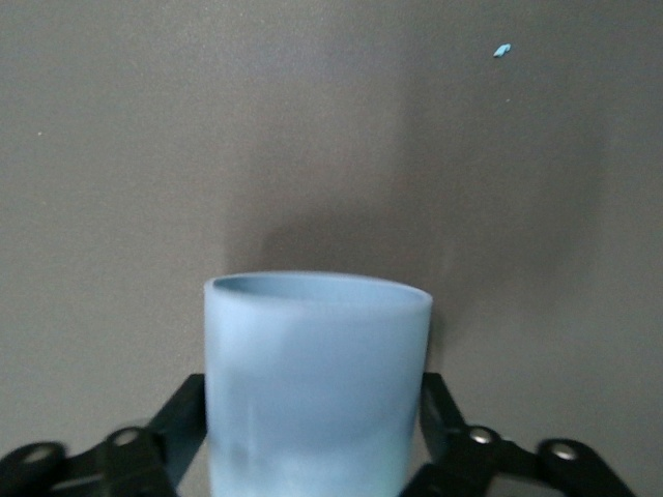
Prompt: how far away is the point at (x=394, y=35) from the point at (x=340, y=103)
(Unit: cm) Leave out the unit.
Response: 3.7

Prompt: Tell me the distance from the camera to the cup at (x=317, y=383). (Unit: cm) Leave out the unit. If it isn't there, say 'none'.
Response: 11.4

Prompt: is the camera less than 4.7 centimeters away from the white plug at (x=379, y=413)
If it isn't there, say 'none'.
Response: none

